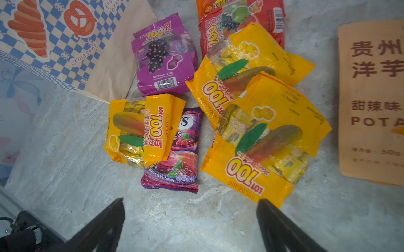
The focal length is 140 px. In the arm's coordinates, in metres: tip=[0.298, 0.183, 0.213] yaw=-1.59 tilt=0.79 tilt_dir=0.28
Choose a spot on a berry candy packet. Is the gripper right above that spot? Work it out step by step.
Berry candy packet: pixel (181, 157)
Where the gripper would land: (222, 182)
Error right in the image ≈ -0.075 m
Error up in the image ≈ 0.045 m
Image right, in the arm's axes = (cos(yaw), sin(yaw)) = (cos(-1.59), sin(-1.59)) = (-0.019, -1.000)
Image up, in the arm's axes = (-sin(yaw), cos(yaw)) = (1.000, -0.019)
Move = error right × image right + error up × image up = -0.075 × (-0.019, -1.000) + 0.045 × (1.000, -0.019) = (0.046, 0.074) m
New position = tip + move = (0.298, 0.183) + (0.046, 0.074) = (0.344, 0.257) m
Distance to move = √(0.046² + 0.074²) = 0.087 m
Lined up (within 0.02 m)? 0.087 ≥ 0.02, so no
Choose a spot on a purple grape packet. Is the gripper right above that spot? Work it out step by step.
Purple grape packet: pixel (166, 57)
Where the gripper would land: (222, 182)
Error right in the image ≈ -0.104 m
Error up in the image ≈ 0.245 m
Image right, in the arm's axes = (cos(yaw), sin(yaw)) = (cos(-1.59), sin(-1.59)) = (-0.019, -1.000)
Image up, in the arm's axes = (-sin(yaw), cos(yaw)) = (1.000, -0.019)
Move = error right × image right + error up × image up = -0.104 × (-0.019, -1.000) + 0.245 × (1.000, -0.019) = (0.247, 0.099) m
New position = tip + move = (0.298, 0.183) + (0.247, 0.099) = (0.545, 0.282) m
Distance to move = √(0.247² + 0.099²) = 0.266 m
Lined up (within 0.02 m)? 0.266 ≥ 0.02, so no
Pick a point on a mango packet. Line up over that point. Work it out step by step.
Mango packet: pixel (141, 128)
Where the gripper would land: (222, 182)
Error right in the image ≈ -0.153 m
Error up in the image ≈ 0.097 m
Image right, in the arm's axes = (cos(yaw), sin(yaw)) = (cos(-1.59), sin(-1.59)) = (-0.019, -1.000)
Image up, in the arm's axes = (-sin(yaw), cos(yaw)) = (1.000, -0.019)
Move = error right × image right + error up × image up = -0.153 × (-0.019, -1.000) + 0.097 × (1.000, -0.019) = (0.100, 0.151) m
New position = tip + move = (0.298, 0.183) + (0.100, 0.151) = (0.398, 0.334) m
Distance to move = √(0.100² + 0.151²) = 0.181 m
Lined up already (within 0.02 m)? 0.181 ≥ 0.02, so no
